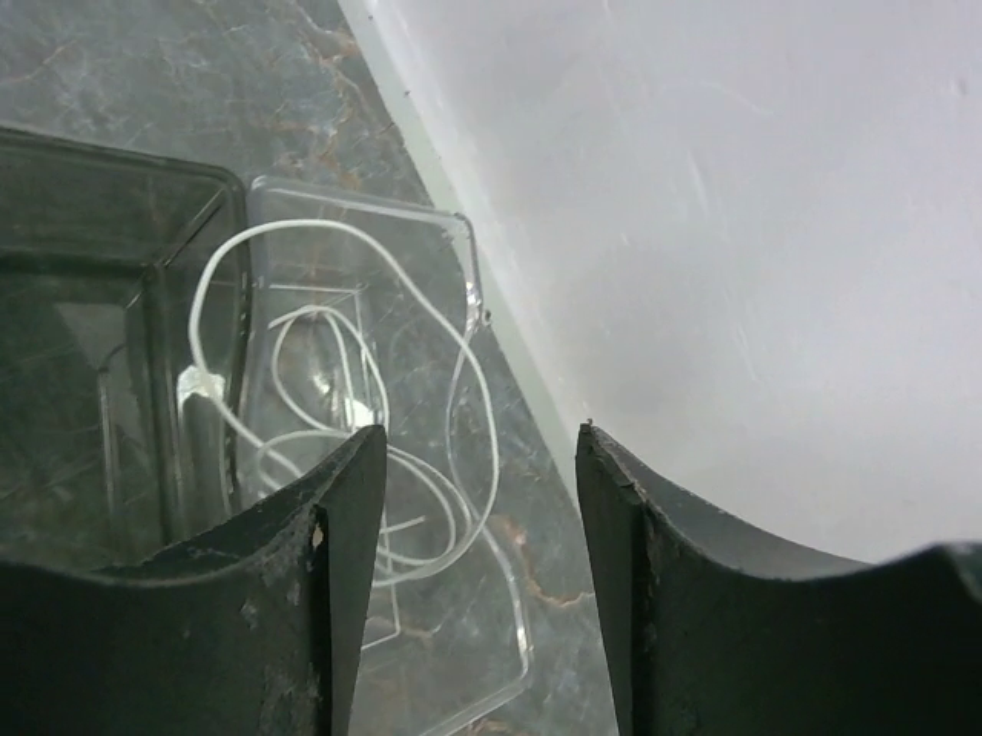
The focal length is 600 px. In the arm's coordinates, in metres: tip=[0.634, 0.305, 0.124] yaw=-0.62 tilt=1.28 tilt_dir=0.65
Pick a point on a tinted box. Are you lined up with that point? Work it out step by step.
Tinted box: at (92, 230)
Going straight down, the gripper lands at: (290, 474)
Error right in the picture ≈ -0.077 m
Error up in the picture ≈ 0.062 m
Picture right, in the arm's axes = (cos(yaw), sin(yaw)) = (cos(-0.62), sin(-0.62)) = (0.814, -0.581)
Picture up, in the arm's axes = (-sin(yaw), cos(yaw)) = (0.581, 0.814)
Move = error right × picture right + error up × picture up = -0.077 × (0.814, -0.581) + 0.062 × (0.581, 0.814) = (-0.027, 0.095) m
New position = tip + move = (0.634, 0.305) + (-0.027, 0.095) = (0.607, 0.400) m
Length of the move = √((-0.027)² + 0.095²) = 0.099 m
Lined up (within 0.02 m)? 0.099 ≥ 0.02, so no
